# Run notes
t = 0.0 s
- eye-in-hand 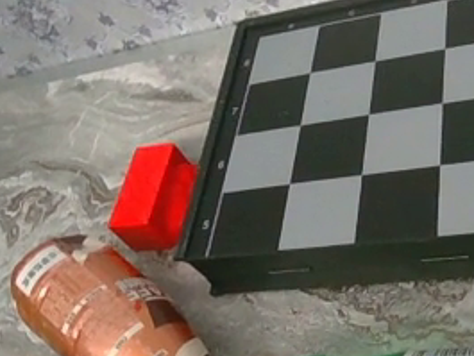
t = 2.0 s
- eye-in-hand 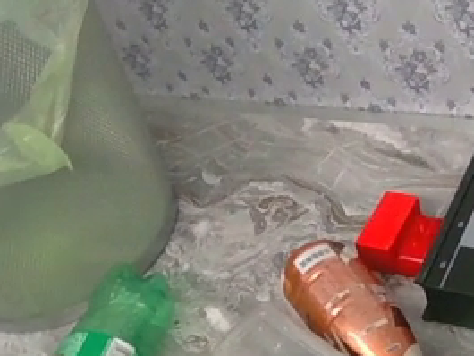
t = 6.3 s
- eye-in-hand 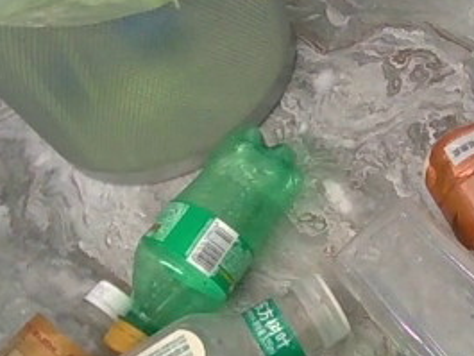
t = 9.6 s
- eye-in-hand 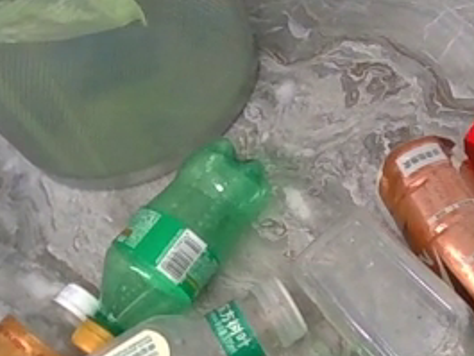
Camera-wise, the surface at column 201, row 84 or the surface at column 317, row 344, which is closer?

The surface at column 317, row 344.

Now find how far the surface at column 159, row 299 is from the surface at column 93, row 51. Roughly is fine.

154 mm.

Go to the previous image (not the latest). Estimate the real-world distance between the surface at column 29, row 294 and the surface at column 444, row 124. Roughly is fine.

314 mm.

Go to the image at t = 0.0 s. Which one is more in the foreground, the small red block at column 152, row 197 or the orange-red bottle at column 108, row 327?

The orange-red bottle.

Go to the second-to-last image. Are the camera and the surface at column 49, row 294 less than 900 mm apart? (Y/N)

Y.

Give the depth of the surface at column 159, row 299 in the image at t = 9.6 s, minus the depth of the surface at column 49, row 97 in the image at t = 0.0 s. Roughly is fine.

-163 mm.

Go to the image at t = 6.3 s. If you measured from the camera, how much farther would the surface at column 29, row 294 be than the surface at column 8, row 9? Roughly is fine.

143 mm.

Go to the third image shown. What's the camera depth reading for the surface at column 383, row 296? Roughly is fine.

342 mm.

